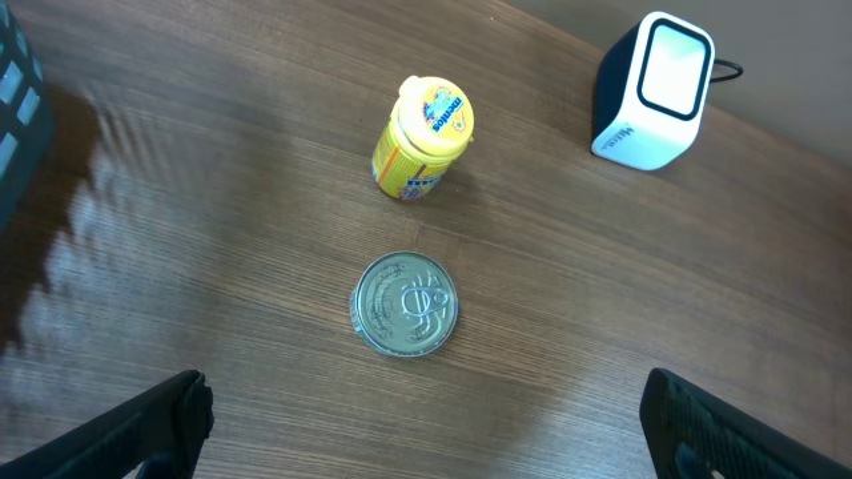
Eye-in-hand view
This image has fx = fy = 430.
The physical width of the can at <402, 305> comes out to 7.8 cm.
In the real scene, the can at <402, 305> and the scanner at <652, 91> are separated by 30.5 cm, point to point.
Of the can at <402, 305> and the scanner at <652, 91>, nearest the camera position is the can.
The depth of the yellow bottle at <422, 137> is 27.5 cm.
